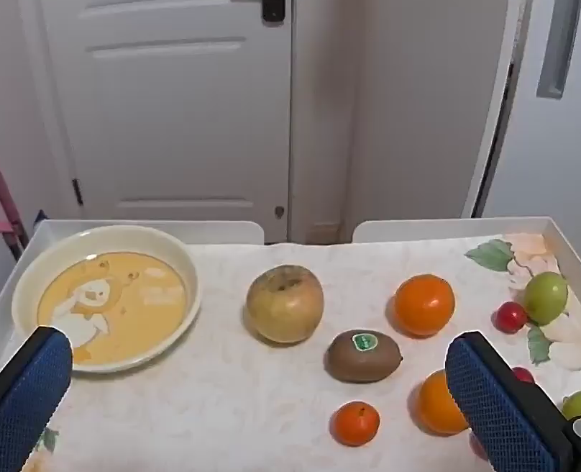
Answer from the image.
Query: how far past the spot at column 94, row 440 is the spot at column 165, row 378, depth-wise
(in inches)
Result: 2.3 inches.
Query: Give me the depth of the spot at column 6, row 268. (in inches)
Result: 41.6 inches.
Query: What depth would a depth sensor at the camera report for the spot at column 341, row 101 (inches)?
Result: 51.1 inches.
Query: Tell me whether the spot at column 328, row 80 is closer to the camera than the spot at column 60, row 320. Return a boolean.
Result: False
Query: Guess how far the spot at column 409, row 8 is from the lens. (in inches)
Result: 28.9 inches.
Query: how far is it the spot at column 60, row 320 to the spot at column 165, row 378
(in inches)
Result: 5.2 inches.
